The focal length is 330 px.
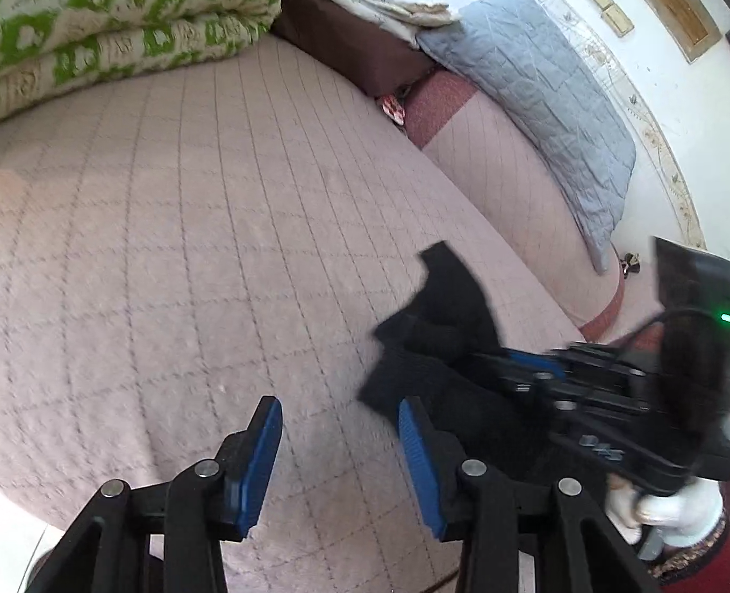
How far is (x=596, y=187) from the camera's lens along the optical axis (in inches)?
22.70

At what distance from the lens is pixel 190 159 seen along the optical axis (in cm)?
20.4

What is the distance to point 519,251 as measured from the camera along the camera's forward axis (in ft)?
2.35

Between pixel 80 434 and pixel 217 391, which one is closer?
pixel 80 434

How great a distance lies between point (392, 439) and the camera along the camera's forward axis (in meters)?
0.20

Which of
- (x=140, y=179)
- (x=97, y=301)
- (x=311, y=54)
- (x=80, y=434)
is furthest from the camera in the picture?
(x=311, y=54)

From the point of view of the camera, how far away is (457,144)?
24.08 inches

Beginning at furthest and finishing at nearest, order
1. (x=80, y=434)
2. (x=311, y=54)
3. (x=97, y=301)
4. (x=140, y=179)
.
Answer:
(x=311, y=54) → (x=140, y=179) → (x=97, y=301) → (x=80, y=434)

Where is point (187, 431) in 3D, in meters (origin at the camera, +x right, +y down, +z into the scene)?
(-0.078, 0.059, 0.122)

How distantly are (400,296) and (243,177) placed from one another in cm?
16.0

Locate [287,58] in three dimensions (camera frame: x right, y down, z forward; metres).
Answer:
(-0.119, -0.399, 0.436)

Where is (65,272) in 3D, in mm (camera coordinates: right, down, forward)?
(-145, -15, 112)

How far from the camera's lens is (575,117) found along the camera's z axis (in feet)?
1.73

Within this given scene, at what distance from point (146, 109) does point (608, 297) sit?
1.03 m

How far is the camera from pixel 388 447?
0.19 meters

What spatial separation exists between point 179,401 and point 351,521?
0.11 m

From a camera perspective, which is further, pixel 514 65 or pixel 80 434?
pixel 514 65

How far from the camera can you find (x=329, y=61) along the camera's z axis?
49.8 cm

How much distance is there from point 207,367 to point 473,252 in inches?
16.06

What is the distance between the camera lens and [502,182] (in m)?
0.64

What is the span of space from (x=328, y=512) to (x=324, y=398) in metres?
0.06

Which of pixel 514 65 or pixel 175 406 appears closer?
pixel 175 406

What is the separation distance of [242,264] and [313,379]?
8.0cm
